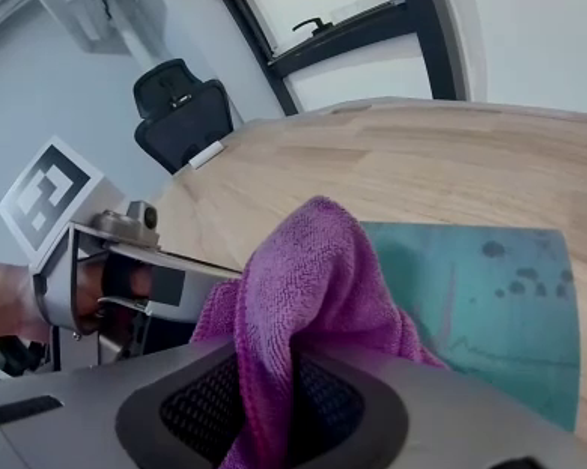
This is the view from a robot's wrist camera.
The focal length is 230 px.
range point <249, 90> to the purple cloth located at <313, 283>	1277 millimetres.
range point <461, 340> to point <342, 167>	256 millimetres.
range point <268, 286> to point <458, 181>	207 millimetres.
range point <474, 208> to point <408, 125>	201 millimetres.
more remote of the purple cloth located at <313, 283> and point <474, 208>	Point <474, 208>.
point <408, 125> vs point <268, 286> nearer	Point <268, 286>.
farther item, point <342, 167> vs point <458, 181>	Point <342, 167>.
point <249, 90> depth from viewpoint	1070 millimetres.
